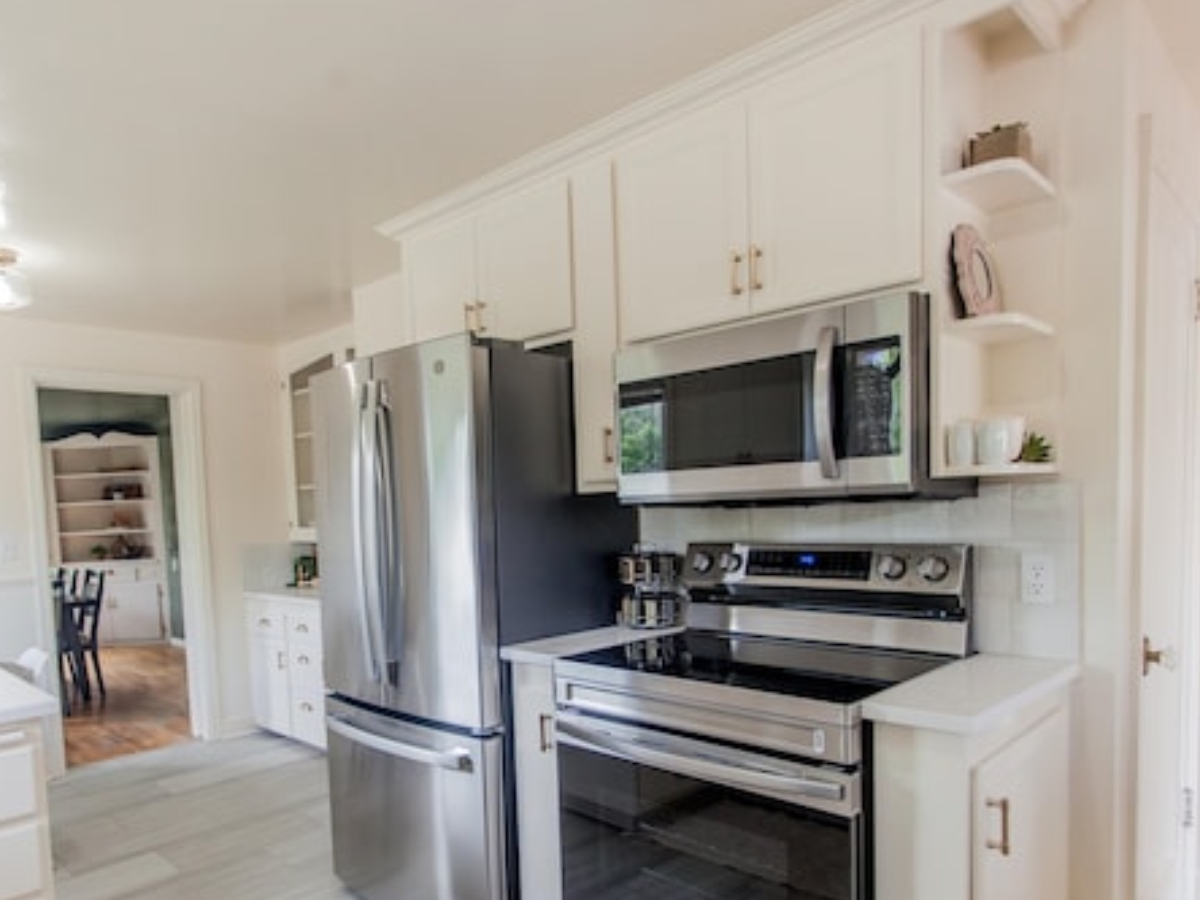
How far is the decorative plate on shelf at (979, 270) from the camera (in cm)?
181.1
